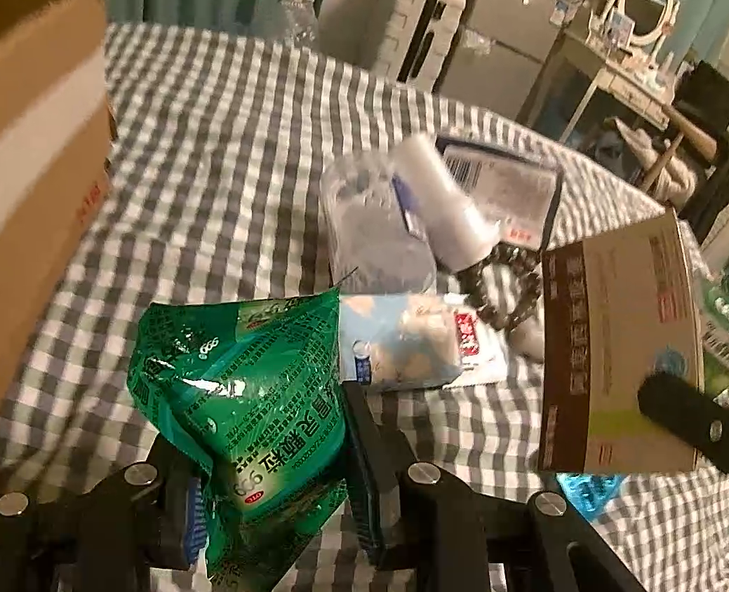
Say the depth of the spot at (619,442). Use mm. It's roughly 137 mm from the lens.
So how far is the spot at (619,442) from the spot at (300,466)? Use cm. About 12.4 cm apart.
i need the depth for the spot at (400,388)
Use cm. It's about 23.4 cm away.
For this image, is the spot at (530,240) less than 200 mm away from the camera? no
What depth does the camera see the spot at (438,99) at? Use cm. Roughly 42.7 cm.
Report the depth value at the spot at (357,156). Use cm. The camera is 26.2 cm from the spot at (357,156).
